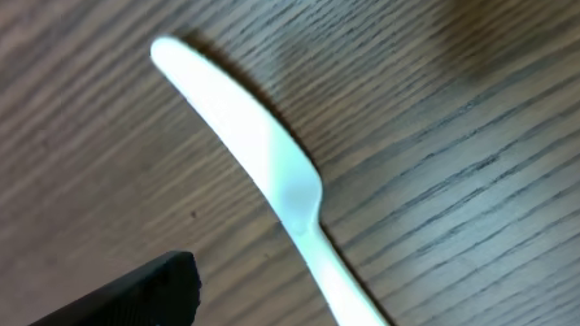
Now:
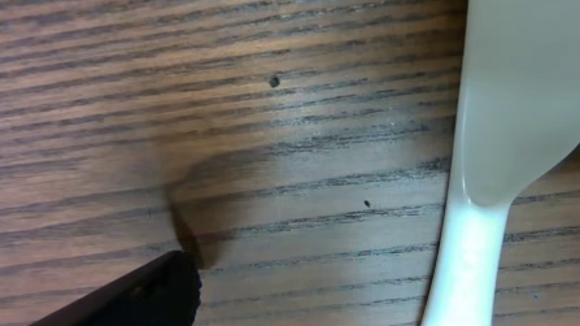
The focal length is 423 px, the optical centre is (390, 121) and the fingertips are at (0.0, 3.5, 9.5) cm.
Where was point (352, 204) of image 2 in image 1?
[259, 259]
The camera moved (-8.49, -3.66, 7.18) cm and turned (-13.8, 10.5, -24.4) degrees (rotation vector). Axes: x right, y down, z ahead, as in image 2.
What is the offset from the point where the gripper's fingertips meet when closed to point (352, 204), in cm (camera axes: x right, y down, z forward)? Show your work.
Match in image 1: (259, 259)
Lens distortion: small
With the camera's turn undone = (259, 259) rotated by (13.8, -10.5, 24.4) degrees = (148, 77)
Disparity in x = 148 − 352 = -204 px
Pixels from centre = 148 − 390 = -242 px
Depth = (focal length × move right − pixels from centre × move ahead) ÷ disparity = (423 × (-8.49) − (-242) × 7.18) ÷ (-204) = (-3591.27 − (-1737.56)) ÷ (-204) = -1853.71 ÷ (-204) = 9.1 cm
Right of the camera = (x − centre x) × depth ÷ focal length = (352 − 390) × 9.1 ÷ 423 = -0.8 cm
Down from the camera = (y − centre y) × depth ÷ focal length = (204 − 121) × 9.1 ÷ 423 = 1.8 cm
Offset = (right, down, depth) − fingertips = (-0.8, 1.8, 9.1) − (0.0, 3.5, 9.5) = (-0.8, -1.7, -0.4) cm
Is that point where the fingertips would close? maybe
